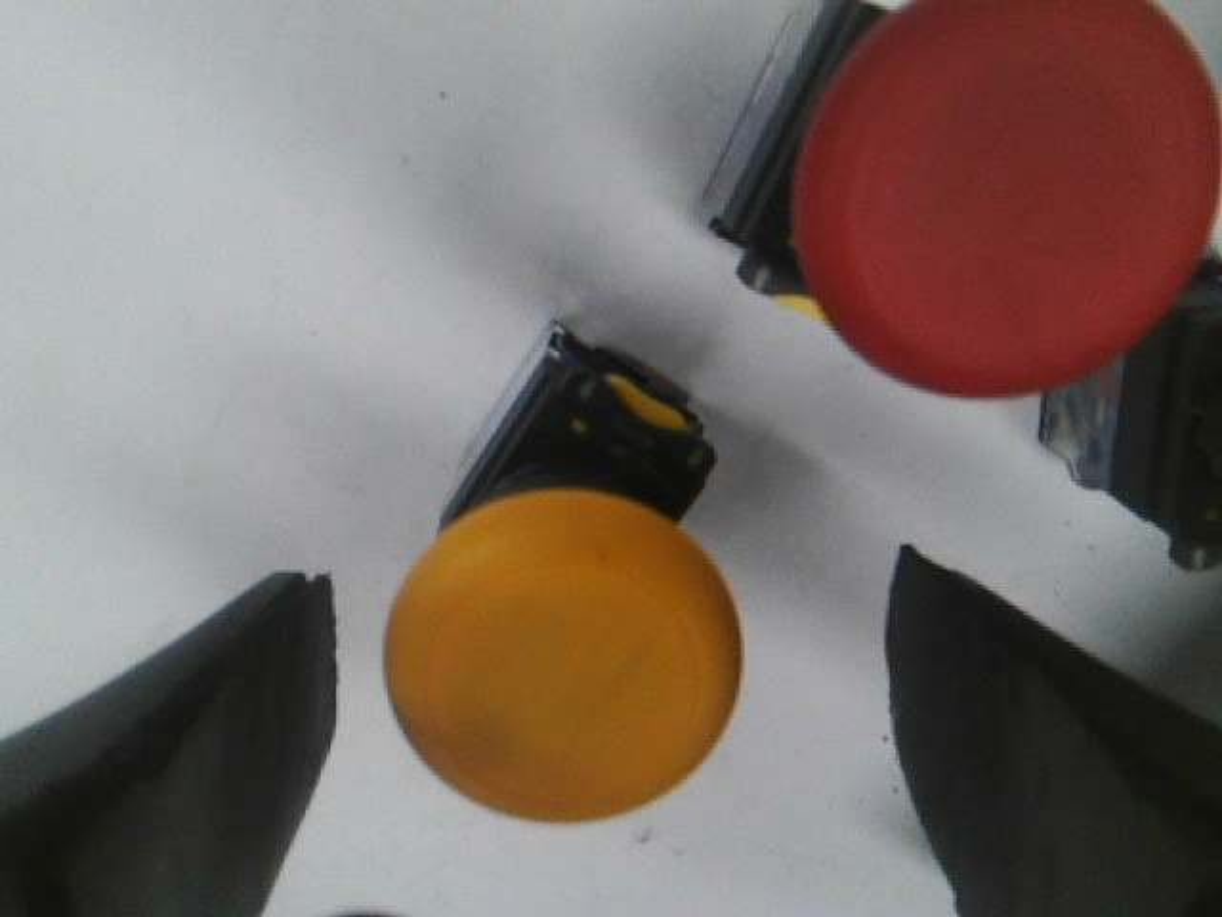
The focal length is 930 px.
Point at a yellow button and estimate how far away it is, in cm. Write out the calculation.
Location: (566, 650)
Edges: (386, 655), (739, 655)
Apparent span = 739 - 386 = 353 px
Actual span ≈ 3.8 cm
Distance = focal length * actual span / apparent span = 930 * 3.8 / 353 = 10.0 cm
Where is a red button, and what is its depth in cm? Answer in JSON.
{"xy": [1007, 176], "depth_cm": 8.4}
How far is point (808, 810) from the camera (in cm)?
19.8
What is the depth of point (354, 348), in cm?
16.5
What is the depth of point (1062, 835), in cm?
8.0
